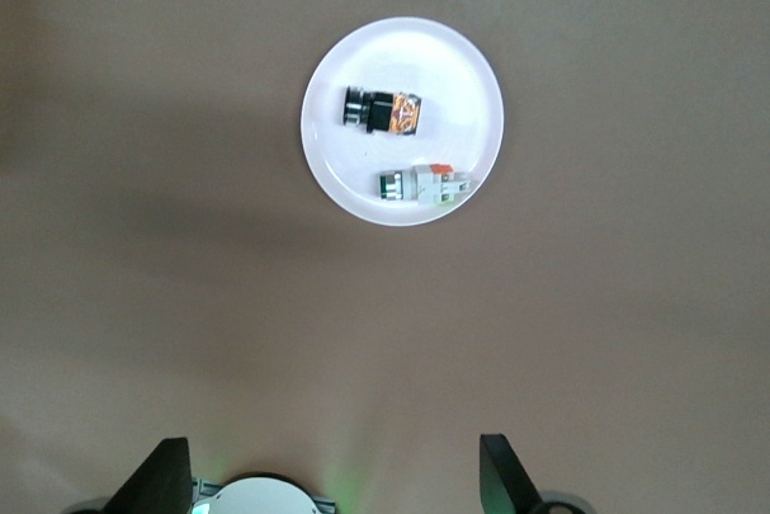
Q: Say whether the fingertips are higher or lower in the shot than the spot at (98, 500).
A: higher
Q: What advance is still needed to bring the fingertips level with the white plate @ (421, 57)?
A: ~29.5 centimeters
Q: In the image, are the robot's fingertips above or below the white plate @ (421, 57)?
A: below
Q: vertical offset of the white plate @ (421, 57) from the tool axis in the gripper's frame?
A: up: 21.1 centimeters
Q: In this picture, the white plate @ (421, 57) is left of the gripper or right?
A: right
